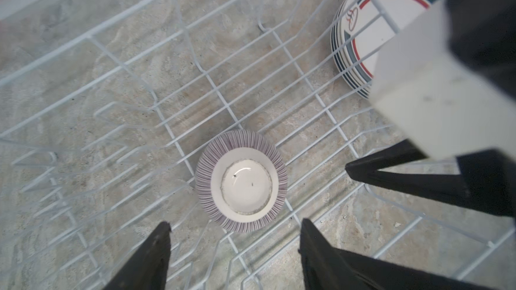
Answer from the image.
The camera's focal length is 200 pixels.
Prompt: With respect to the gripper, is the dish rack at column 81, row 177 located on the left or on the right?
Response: Left.

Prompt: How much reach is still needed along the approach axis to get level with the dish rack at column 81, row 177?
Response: 14.4 centimeters.

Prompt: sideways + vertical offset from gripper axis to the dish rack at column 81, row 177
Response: Left: 19.9 centimeters, then down: 9.5 centimeters.

